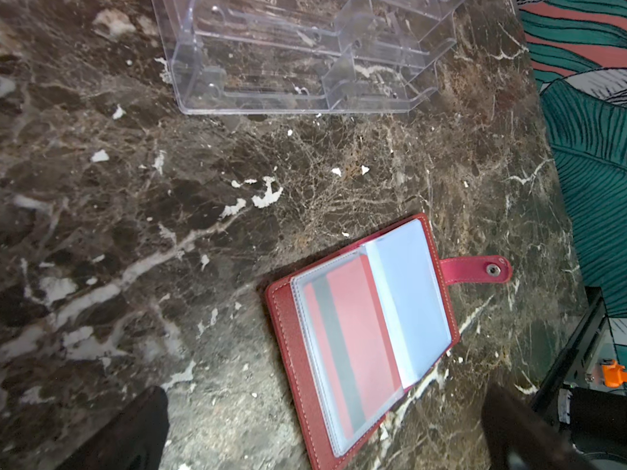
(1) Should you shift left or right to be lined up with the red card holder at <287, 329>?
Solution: left
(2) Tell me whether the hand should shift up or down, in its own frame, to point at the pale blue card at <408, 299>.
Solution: down
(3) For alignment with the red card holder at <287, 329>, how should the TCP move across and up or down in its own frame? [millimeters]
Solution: 16 to the left; 35 down
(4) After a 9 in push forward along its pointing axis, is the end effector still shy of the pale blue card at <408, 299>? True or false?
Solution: false
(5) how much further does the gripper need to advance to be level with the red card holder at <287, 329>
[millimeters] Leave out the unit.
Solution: 64
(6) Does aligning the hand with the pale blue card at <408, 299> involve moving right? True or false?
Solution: true
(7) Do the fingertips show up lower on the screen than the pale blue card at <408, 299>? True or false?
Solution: true
